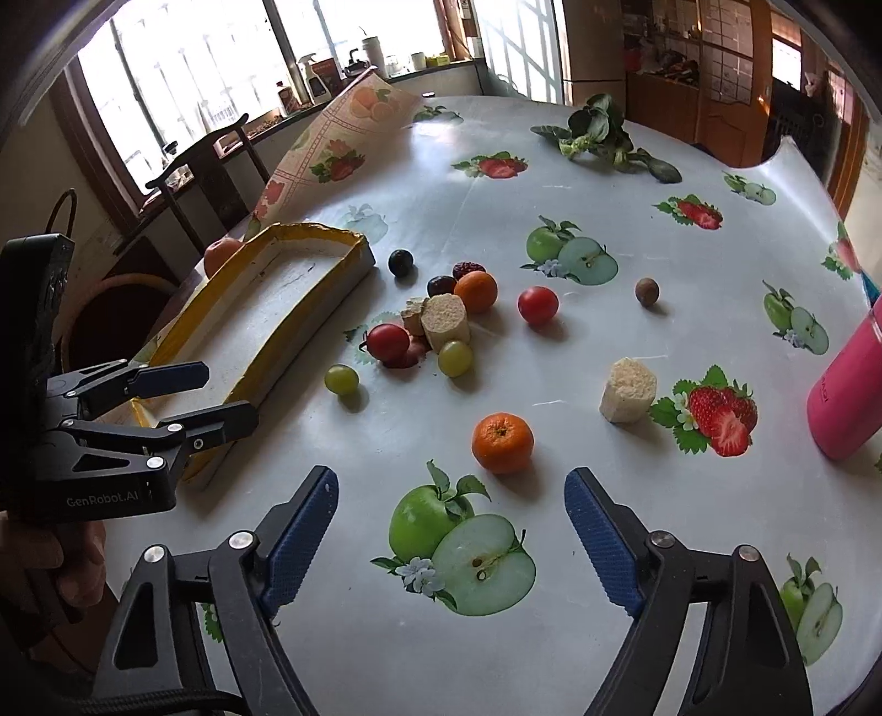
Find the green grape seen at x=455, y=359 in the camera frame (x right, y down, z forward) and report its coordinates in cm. (0.4, -1.3, 23.8)
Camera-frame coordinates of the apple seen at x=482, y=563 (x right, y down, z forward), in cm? (1.9, 10.2, 16.8)
